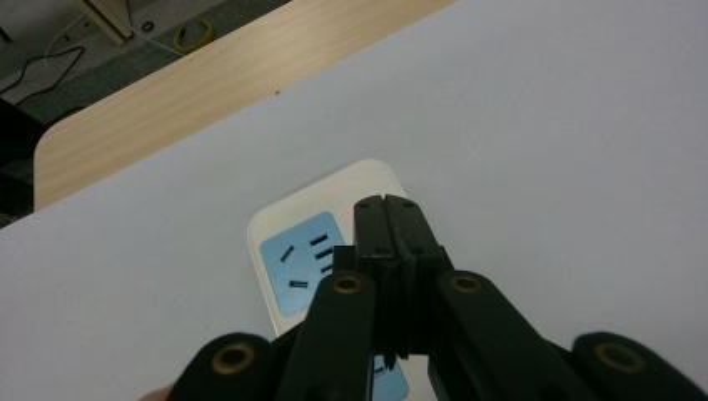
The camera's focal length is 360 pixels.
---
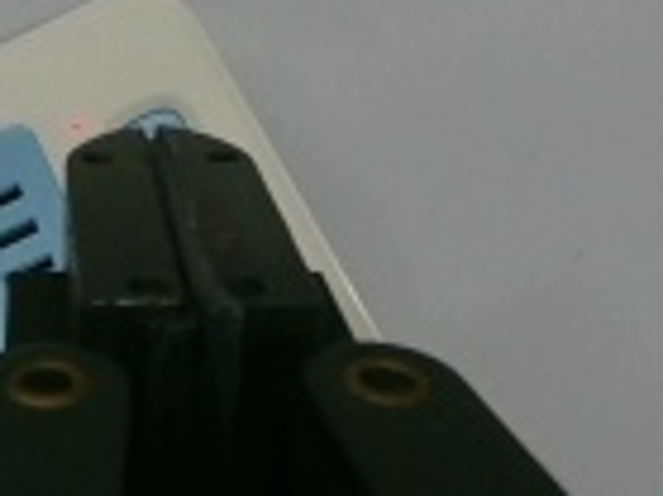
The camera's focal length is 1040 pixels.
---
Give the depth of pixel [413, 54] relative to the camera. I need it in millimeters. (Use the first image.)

218 millimeters or so.

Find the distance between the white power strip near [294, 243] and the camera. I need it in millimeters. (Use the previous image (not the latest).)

It's 154 millimeters away.

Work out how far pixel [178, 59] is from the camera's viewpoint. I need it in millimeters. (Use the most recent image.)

It's about 163 millimeters away.

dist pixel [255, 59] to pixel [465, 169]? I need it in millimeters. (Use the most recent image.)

About 42 millimeters.

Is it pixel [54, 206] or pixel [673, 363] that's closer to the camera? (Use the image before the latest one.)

Pixel [673, 363] is closer to the camera.

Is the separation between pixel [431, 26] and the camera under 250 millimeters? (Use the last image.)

Yes

